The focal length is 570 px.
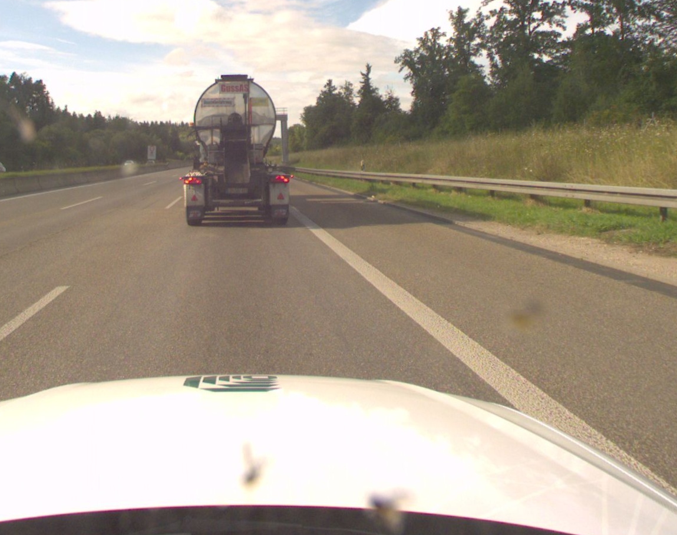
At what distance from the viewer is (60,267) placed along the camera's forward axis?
25.5 feet

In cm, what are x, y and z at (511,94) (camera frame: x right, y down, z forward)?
(2025, -2083, 7191)

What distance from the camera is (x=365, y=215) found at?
51.9 ft

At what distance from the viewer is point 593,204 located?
43.7 ft

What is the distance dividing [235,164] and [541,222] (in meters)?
6.59

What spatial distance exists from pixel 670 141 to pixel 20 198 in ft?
74.1

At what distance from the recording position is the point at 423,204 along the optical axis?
1833 centimetres

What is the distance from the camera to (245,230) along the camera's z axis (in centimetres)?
1228

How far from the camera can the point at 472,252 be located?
32.0ft

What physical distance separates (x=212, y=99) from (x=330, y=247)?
5403 mm

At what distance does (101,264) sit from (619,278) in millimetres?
6938

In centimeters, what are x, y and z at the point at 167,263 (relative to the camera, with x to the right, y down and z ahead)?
(-260, -3, 841)

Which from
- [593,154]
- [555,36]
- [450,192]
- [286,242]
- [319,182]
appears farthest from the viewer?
[555,36]

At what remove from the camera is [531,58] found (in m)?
79.5

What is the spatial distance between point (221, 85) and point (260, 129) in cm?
141

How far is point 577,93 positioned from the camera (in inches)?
2618

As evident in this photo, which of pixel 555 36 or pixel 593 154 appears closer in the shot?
pixel 593 154

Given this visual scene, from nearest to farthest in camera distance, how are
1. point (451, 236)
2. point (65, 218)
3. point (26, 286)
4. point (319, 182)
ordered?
point (26, 286), point (451, 236), point (65, 218), point (319, 182)

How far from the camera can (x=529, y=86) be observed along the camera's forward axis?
71.0 metres

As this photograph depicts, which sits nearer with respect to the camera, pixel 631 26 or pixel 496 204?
pixel 496 204

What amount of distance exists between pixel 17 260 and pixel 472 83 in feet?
247

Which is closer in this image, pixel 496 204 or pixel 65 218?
pixel 65 218

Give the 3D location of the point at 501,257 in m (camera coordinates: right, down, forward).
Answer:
(2.34, -0.22, 9.43)
